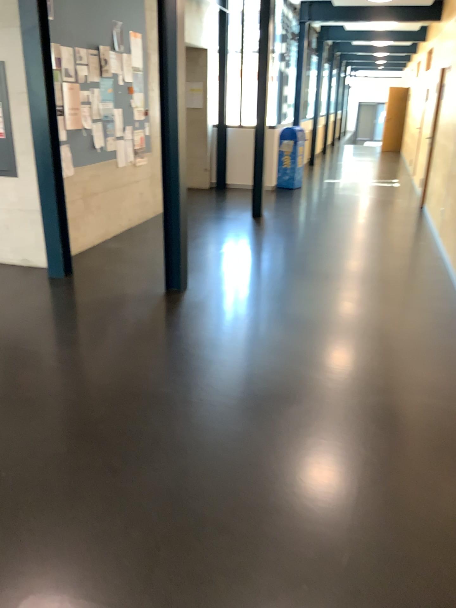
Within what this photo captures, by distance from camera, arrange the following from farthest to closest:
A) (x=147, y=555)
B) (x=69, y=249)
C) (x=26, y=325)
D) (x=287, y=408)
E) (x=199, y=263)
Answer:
(x=199, y=263)
(x=69, y=249)
(x=26, y=325)
(x=287, y=408)
(x=147, y=555)

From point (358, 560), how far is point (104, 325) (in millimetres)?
2388

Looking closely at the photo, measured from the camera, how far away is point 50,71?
411 cm

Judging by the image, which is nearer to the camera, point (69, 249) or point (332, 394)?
point (332, 394)

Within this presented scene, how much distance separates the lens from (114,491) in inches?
82.8

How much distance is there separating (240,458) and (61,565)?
2.84 ft

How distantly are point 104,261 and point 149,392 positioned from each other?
2417mm

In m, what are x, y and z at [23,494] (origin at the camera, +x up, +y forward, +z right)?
(-0.80, 2.08, -0.83)

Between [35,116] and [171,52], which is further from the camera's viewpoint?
[35,116]

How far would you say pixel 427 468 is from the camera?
2.28 m

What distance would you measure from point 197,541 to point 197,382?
3.78ft

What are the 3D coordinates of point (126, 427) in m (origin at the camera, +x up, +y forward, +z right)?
(-0.64, 2.52, -0.50)

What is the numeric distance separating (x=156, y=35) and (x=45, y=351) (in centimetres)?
242

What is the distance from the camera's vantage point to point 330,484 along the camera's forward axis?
85.5 inches

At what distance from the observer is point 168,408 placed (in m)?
2.69

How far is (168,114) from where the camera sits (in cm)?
392

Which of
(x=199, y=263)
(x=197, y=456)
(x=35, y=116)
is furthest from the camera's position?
(x=199, y=263)

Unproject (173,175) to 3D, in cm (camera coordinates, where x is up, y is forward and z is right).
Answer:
(97, 406, -43)

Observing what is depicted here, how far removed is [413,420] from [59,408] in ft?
6.02

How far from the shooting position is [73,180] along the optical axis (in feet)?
15.9

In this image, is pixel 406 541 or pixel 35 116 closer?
pixel 406 541

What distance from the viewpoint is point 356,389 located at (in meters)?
2.90

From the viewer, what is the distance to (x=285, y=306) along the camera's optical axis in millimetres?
4055
